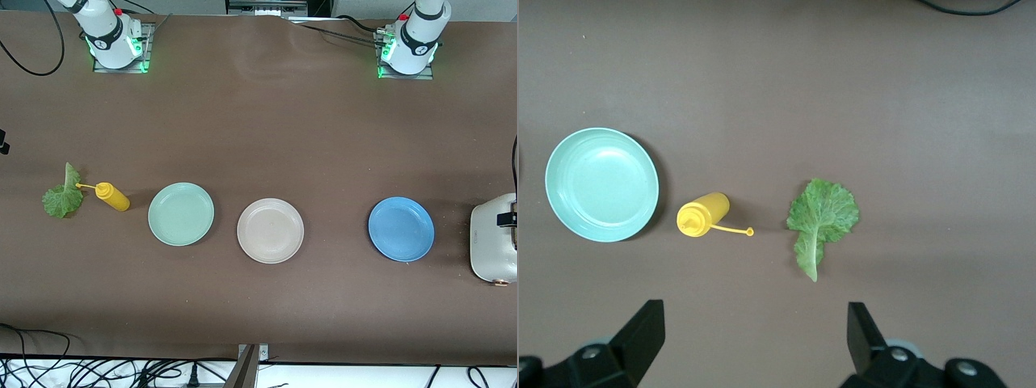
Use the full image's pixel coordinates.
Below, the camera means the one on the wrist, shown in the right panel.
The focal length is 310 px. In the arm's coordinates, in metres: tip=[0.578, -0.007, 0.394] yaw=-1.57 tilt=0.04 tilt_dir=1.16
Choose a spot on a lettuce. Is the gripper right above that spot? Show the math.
Lettuce: at (819, 218)
Spot straight below the gripper: (779, 206)
Gap right in the image: about 0.071 m
Gap up in the image: about -0.018 m
Image right, in the arm's axes = (cos(yaw), sin(yaw)) = (cos(-1.57), sin(-1.57)) = (0.001, -1.000)
Image up, in the arm's axes = (-sin(yaw), cos(yaw)) = (1.000, 0.001)
Move = gap right * image right + gap up * image up = 0.071 * (0.001, -1.000) + (-0.018) * (1.000, 0.001) = (-0.018, -0.071) m
Target = tip + move = (0.578, -0.007) + (-0.018, -0.071) = (0.560, -0.078) m
Length of the move = sqrt((-0.018)^2 + (-0.071)^2) = 0.073 m
Lined up (within 0.02 m)? 0.073 >= 0.02, so no
